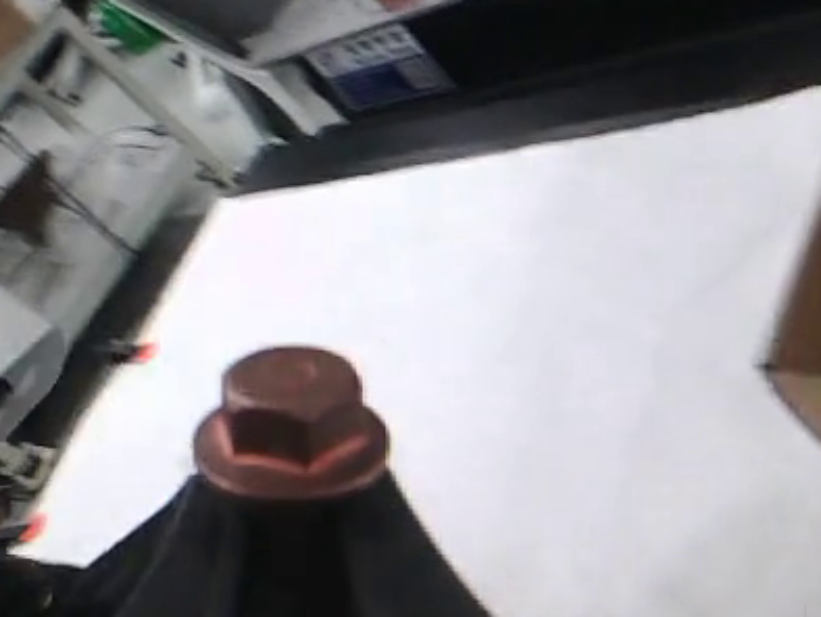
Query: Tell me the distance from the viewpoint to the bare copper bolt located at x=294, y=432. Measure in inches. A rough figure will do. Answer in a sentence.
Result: The camera sees the bare copper bolt located at x=294, y=432 at a depth of 4 in.
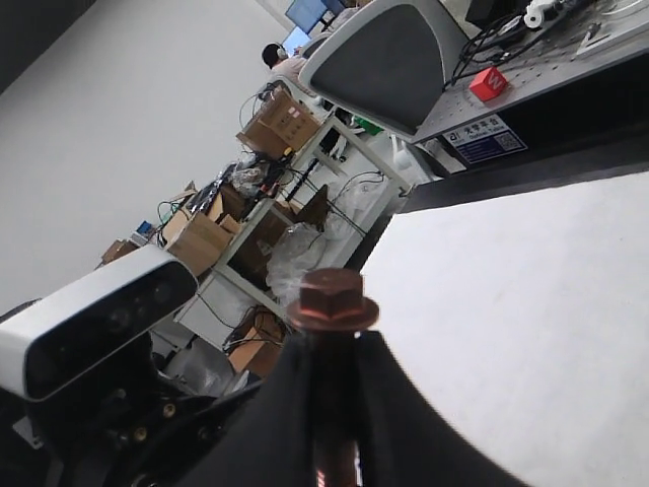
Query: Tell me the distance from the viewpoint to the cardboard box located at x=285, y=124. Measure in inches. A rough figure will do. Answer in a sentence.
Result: The camera sees the cardboard box located at x=285, y=124 at a depth of 98 in.
